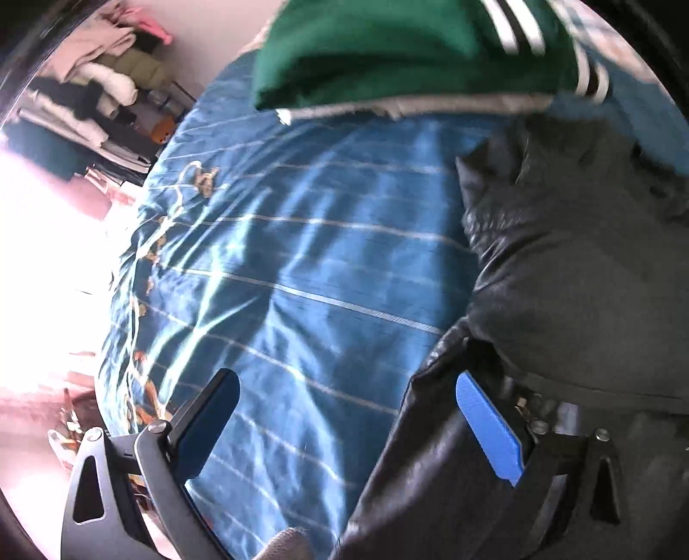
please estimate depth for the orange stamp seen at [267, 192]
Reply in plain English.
There isn't an orange stamp in this view.
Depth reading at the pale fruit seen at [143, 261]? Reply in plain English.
I can't find the pale fruit in this picture.
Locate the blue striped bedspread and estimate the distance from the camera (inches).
[301, 280], 8.9 inches
